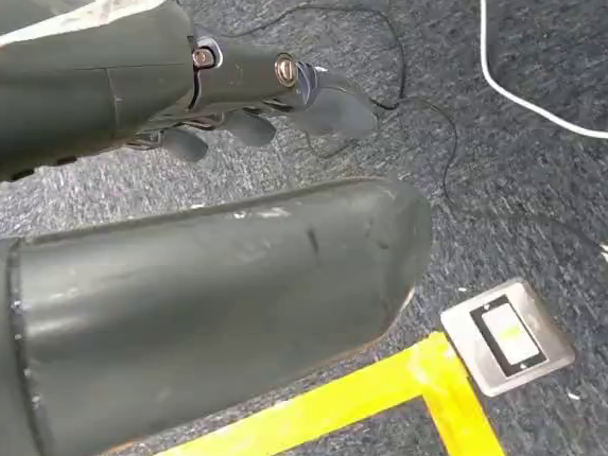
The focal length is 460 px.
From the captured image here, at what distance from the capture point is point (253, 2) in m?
0.829

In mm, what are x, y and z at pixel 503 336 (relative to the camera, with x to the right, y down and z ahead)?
(253, 139, 603)

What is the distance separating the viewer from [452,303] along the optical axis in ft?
2.055

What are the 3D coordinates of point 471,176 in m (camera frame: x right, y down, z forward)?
(0.233, -0.072, 0.664)

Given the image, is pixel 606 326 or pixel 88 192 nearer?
pixel 606 326

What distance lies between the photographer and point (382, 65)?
0.740 meters

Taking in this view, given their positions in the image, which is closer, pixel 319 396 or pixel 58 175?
pixel 319 396

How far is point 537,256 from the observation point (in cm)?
62.0

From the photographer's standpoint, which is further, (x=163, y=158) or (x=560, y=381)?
(x=163, y=158)

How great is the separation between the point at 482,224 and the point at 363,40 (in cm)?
35.5

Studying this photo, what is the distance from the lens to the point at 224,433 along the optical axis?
2.109 feet

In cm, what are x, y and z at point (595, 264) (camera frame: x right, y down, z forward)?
(36.4, 4.6, 60.4)

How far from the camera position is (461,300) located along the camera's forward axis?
62.5 centimetres

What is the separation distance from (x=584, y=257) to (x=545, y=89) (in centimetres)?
24.3

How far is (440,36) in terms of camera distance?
733mm

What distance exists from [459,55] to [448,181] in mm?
205

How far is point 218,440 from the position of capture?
25.26 inches

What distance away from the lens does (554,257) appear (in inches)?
24.23

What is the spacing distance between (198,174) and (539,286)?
1.730 feet

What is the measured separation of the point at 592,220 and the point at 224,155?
534mm

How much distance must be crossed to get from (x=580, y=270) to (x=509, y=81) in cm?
28.6
